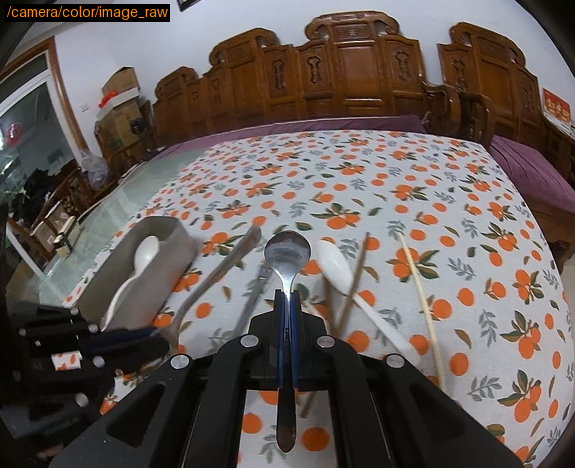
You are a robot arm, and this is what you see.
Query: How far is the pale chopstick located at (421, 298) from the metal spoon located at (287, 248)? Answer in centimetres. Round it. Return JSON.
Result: {"answer_cm": 14}
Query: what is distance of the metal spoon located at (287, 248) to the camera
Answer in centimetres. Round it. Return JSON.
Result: {"answer_cm": 14}
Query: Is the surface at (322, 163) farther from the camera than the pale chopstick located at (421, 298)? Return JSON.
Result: {"answer": true}
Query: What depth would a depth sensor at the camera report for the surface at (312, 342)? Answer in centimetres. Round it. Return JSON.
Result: {"answer_cm": 8}
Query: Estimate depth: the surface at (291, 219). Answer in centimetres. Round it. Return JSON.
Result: {"answer_cm": 30}
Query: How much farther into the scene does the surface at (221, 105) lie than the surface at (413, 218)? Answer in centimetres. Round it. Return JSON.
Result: {"answer_cm": 106}
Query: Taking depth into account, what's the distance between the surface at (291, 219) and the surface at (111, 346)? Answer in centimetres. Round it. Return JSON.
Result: {"answer_cm": 26}
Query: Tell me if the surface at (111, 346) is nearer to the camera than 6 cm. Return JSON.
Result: {"answer": false}
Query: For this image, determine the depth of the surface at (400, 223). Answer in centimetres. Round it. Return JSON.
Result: {"answer_cm": 25}
